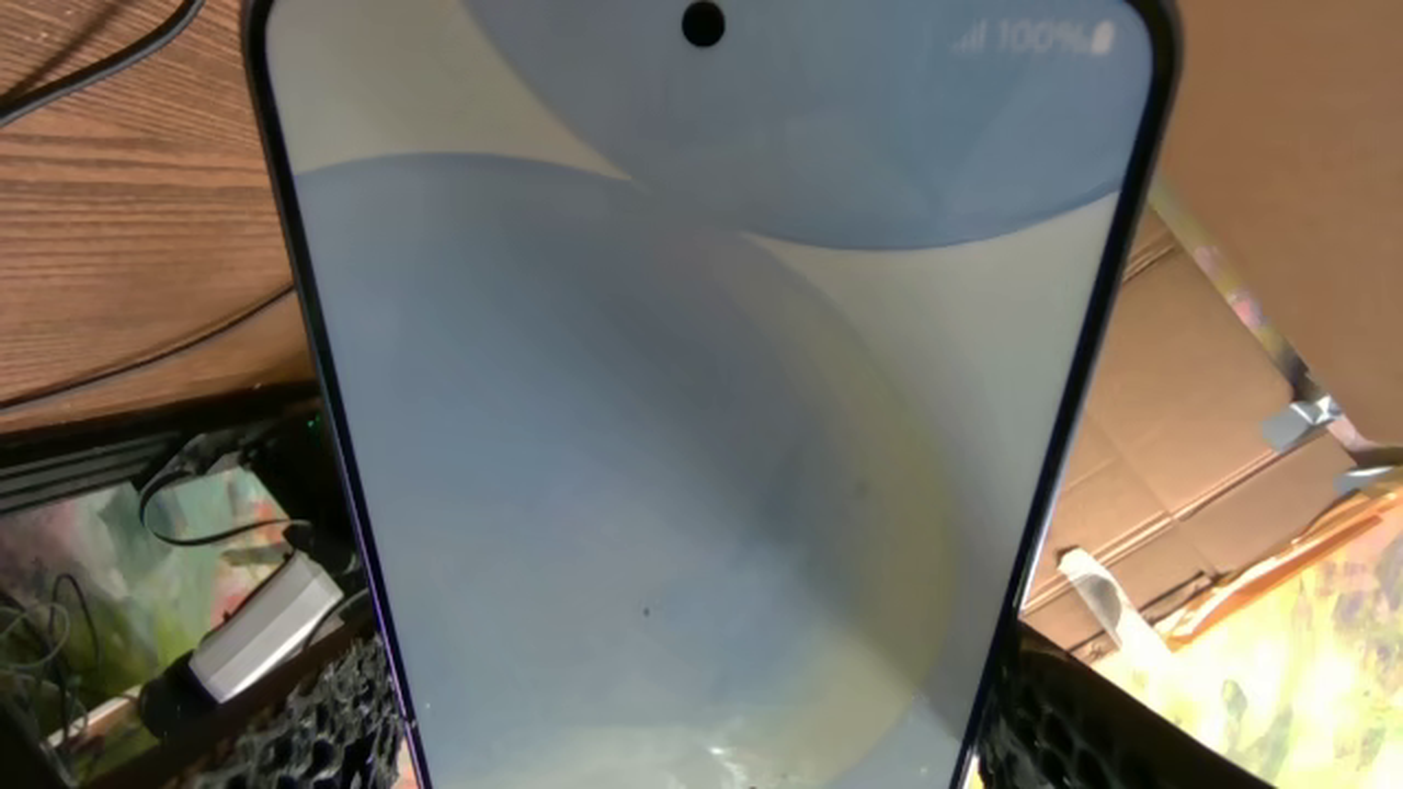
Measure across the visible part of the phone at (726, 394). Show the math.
True size ~ 7.6 cm
Endpoints: (325, 394), (1081, 394)
Size in the image = 1081 - 325 = 756 px
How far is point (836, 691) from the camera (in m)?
0.087
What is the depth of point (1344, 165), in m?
0.586
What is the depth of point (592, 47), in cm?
5.8
